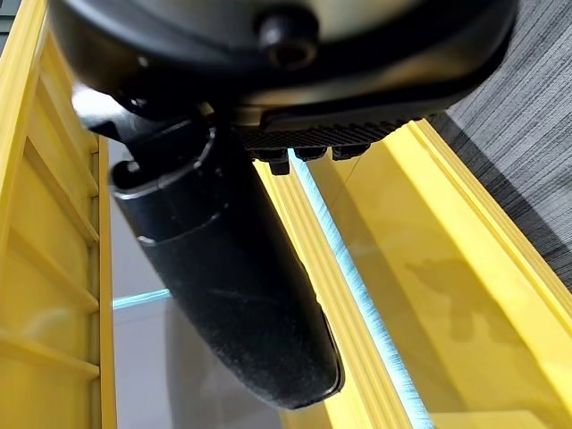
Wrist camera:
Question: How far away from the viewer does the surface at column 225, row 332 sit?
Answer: 7.0 cm

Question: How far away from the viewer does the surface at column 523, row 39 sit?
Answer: 56.1 cm

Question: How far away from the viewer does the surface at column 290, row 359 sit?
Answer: 7.6 cm

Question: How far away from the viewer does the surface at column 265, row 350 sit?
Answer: 7.4 cm

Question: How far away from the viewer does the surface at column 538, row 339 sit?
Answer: 44.8 cm

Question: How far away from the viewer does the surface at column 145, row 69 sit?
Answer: 4.5 cm

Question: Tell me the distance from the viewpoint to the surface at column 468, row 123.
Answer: 69.6 cm

